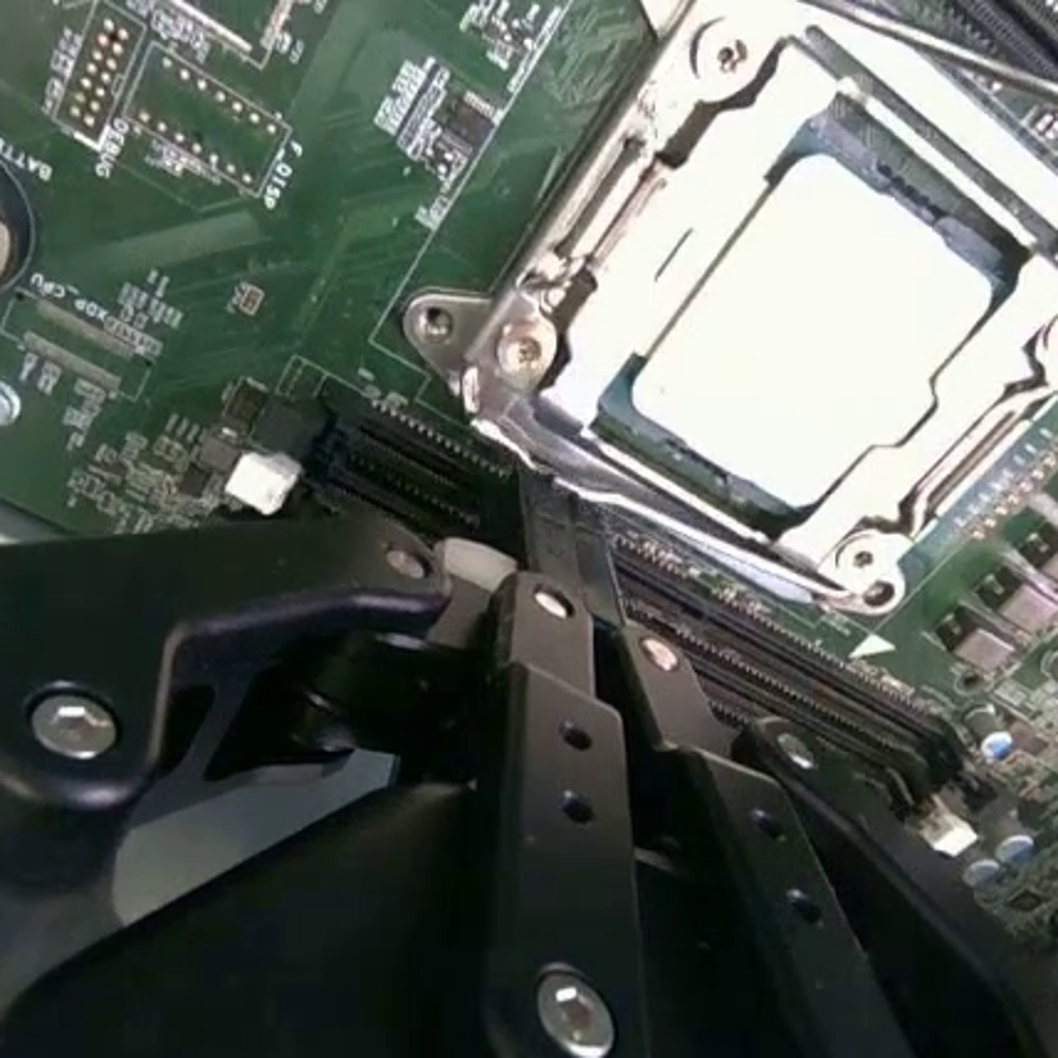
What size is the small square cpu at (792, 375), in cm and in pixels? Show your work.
Real size ≈ 4.4 cm
Edge pixels: (723, 469), (912, 215)
Size in pixels = sqrt((912 - 723)^2 + (469 - 215)^2) = 317 px
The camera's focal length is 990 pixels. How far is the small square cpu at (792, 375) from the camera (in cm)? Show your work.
Distance = focal length * real size / size in pixels = 990 * 4.4 / 317 = 13.7 cm
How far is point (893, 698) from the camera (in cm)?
19.1
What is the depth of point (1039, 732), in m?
0.20
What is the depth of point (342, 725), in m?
0.11
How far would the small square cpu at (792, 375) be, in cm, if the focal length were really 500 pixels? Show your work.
Distance = focal length * real size / size in pixels = 500 * 4.4 / 317 = 6.9 cm
